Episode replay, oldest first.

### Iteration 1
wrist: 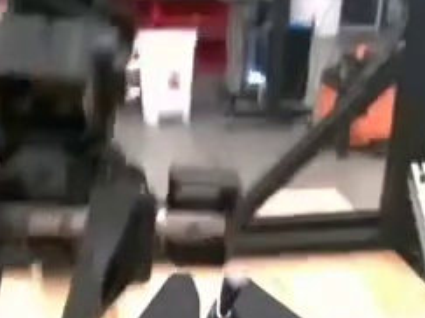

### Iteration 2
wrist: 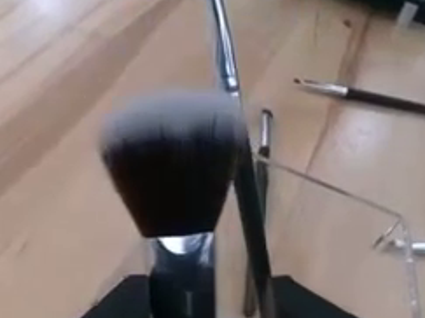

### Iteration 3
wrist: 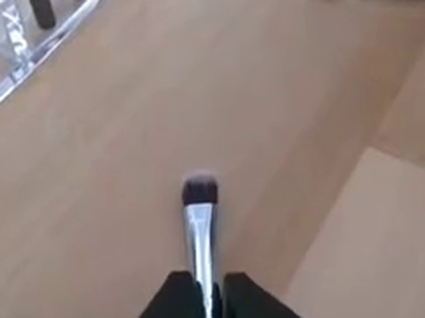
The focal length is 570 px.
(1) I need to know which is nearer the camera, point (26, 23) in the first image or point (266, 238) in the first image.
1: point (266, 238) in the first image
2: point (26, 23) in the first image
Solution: 2
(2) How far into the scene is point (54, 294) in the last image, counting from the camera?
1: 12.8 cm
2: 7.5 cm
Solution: 1
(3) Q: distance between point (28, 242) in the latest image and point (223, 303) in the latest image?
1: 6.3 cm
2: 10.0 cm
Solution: 1
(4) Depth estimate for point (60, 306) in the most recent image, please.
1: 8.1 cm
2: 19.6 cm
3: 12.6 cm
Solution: 3
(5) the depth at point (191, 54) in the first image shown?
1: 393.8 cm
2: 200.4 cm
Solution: 1
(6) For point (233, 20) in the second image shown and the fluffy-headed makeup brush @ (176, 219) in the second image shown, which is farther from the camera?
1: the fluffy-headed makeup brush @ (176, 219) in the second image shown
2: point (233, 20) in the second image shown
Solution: 2
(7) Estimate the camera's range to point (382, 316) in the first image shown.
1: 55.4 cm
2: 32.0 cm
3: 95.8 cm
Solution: 1
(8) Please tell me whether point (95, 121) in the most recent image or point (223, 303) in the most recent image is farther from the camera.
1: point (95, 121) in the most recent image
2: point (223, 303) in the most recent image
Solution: 1
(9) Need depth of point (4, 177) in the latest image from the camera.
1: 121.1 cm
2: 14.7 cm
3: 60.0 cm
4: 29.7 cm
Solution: 2
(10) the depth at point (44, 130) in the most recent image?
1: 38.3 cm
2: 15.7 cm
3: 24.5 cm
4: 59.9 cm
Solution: 2
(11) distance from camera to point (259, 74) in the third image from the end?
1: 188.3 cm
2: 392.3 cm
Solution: 2
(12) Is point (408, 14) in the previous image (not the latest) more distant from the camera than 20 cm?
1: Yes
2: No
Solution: 1
